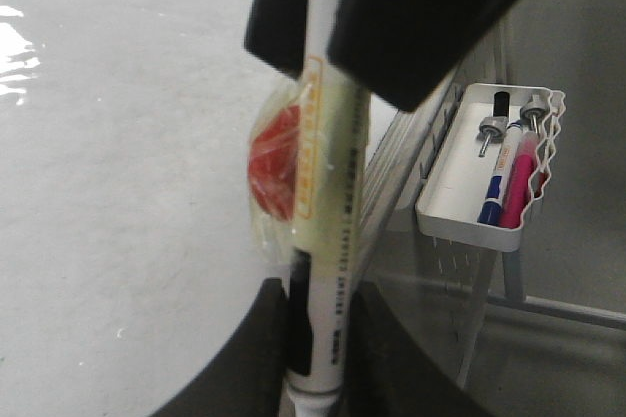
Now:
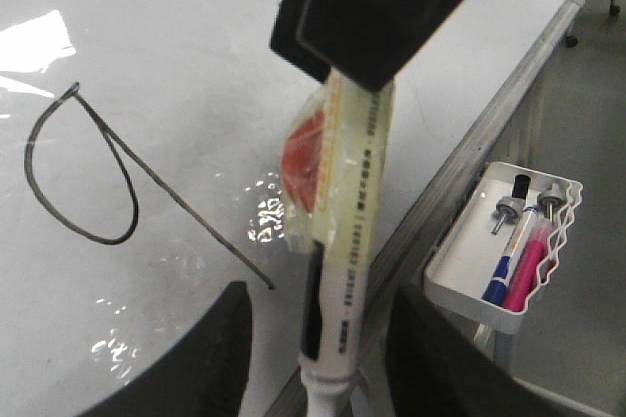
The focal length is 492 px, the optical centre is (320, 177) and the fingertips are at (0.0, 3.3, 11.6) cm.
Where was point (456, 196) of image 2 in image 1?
[423, 127]
